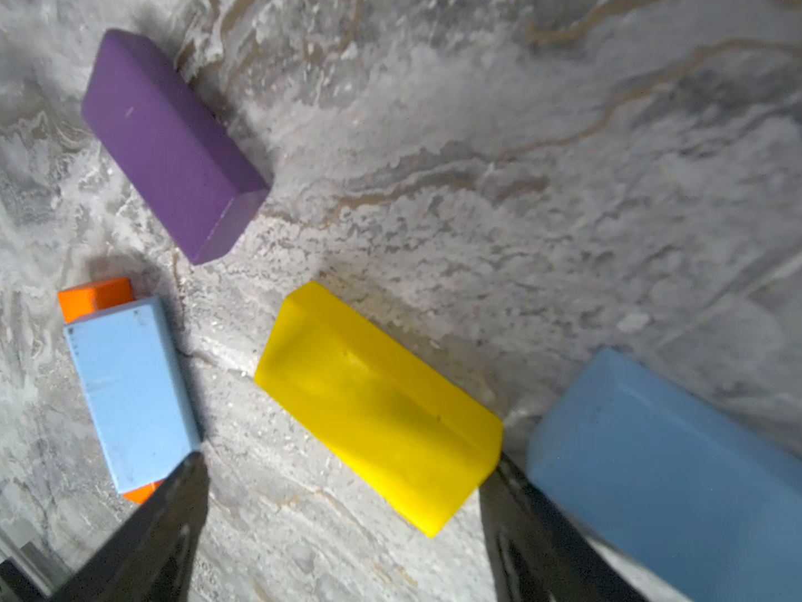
**Question:** With 70 millimeters more along my pointing direction, would I still be short of the light blue block at (121, 345)? (yes/no)
**Answer:** no

**Question:** whats the distance to the yellow block at (403, 426) from the gripper fingers
A rough figure will do.
**Answer:** 22 millimeters

**Question:** quick one: wrist camera frame, up or down for the fingers to point at the purple block at (203, 189)
**Answer:** up

**Question:** I need to line up with the orange block at (87, 298). How far sideways? A rough figure will do.
**Answer:** 98 millimeters left

**Question:** The light blue block at (121, 345) is the target. How far do I shift sideways and vertically to align? A rough figure will do.
**Answer:** 80 millimeters left, 6 millimeters up

**Question:** Looking at the image, is the purple block at (203, 189) situated on the gripper's left or right?
**Answer:** left

